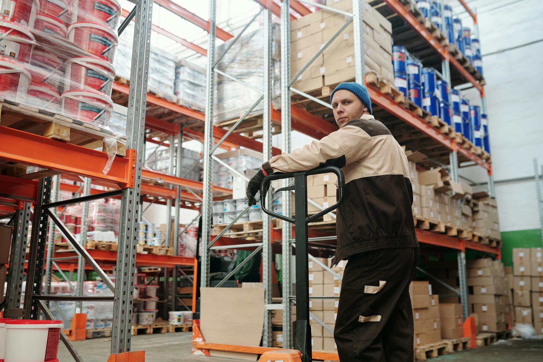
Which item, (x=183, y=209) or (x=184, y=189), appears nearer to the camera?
(x=184, y=189)

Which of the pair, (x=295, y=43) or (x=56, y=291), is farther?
(x=56, y=291)

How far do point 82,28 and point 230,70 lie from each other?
13.5 ft

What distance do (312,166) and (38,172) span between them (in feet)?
7.59

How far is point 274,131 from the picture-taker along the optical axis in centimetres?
923

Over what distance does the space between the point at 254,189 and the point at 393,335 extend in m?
0.99

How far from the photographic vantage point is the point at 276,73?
22.4 feet

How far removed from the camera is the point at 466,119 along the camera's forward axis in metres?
9.80

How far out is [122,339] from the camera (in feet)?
9.98

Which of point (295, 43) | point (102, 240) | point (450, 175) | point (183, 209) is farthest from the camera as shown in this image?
point (183, 209)

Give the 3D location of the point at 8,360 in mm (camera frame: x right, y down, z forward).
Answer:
(-1496, 1021, 2631)

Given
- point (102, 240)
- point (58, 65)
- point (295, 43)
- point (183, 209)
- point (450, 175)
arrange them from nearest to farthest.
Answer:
point (58, 65), point (295, 43), point (102, 240), point (450, 175), point (183, 209)

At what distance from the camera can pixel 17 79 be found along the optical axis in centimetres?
275

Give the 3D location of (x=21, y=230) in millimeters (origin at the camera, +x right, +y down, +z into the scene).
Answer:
(-2151, 430, 3975)

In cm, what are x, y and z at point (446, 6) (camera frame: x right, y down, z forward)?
(388, -385, 1021)

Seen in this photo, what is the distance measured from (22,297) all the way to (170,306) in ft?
10.6

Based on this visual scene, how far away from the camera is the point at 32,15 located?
2.94 metres

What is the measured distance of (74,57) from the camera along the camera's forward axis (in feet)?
10.2

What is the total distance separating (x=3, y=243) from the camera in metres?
3.62

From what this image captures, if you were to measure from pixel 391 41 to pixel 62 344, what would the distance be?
6.78 meters

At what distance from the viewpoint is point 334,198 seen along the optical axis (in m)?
5.68

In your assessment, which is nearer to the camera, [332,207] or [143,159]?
[332,207]

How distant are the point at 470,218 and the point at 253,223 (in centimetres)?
472
